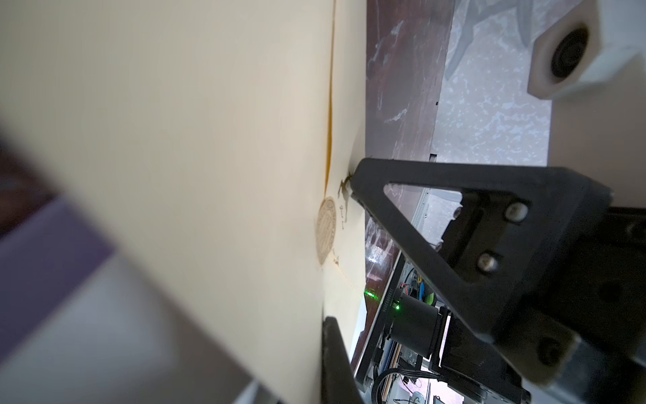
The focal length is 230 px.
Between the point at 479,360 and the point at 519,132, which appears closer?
the point at 479,360

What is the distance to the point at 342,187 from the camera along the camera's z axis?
0.105 metres

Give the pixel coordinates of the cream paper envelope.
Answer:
(174, 122)

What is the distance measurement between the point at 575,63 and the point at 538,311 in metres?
0.105

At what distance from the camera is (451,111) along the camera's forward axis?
422 mm

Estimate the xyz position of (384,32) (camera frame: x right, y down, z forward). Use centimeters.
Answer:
(3.1, -7.8, 11.1)

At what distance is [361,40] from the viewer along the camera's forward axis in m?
0.093

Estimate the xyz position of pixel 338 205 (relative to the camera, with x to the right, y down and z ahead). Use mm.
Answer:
(8, 2, 105)

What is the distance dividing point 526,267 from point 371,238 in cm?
10.5

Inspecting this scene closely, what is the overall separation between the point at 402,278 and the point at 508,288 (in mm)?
272

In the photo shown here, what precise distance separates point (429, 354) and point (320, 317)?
0.265 m

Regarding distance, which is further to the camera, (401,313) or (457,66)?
(457,66)

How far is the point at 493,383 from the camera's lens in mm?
236

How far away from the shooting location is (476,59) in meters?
0.356

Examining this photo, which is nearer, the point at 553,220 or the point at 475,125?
the point at 553,220

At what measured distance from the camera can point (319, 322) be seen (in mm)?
100

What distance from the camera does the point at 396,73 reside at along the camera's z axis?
14.1cm

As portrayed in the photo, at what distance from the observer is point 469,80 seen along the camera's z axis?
0.378 m
